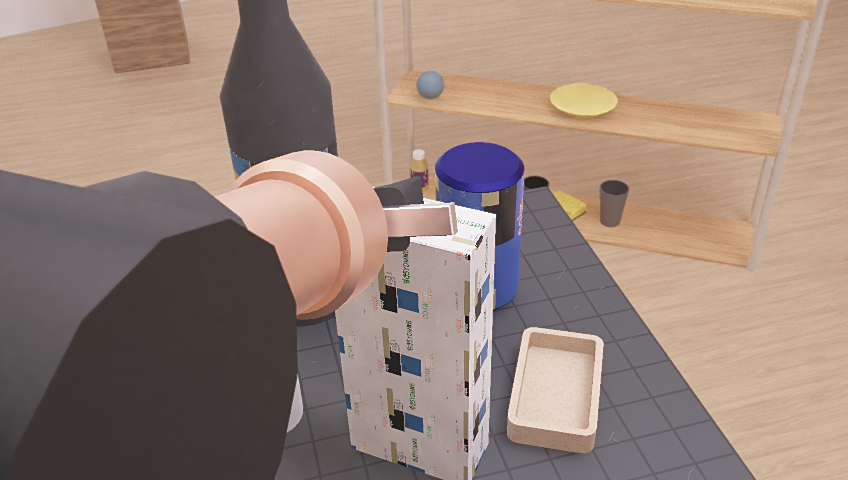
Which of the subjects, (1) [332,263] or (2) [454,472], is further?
(2) [454,472]

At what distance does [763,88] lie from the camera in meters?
2.626

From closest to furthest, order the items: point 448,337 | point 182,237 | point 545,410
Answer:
1. point 182,237
2. point 448,337
3. point 545,410

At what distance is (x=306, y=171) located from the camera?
312 millimetres

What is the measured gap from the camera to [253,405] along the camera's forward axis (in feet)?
0.684

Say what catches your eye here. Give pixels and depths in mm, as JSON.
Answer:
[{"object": "box", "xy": [424, 352], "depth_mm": 477}]

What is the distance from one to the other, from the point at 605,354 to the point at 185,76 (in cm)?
244.2

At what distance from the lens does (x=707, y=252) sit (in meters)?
1.972

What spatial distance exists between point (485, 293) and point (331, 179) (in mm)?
177

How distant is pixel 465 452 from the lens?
51.5cm

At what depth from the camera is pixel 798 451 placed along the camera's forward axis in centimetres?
152.0

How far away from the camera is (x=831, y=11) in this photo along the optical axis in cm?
308.7

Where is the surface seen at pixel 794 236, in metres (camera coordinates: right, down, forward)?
(0.893, -0.008, 2.024)

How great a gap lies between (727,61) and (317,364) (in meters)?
2.508

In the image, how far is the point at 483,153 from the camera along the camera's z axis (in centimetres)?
62.6

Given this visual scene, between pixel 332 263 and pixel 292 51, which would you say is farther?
pixel 292 51

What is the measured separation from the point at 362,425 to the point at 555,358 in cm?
16.1

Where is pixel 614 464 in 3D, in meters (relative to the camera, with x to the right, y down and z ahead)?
(0.124, 0.146, 0.548)
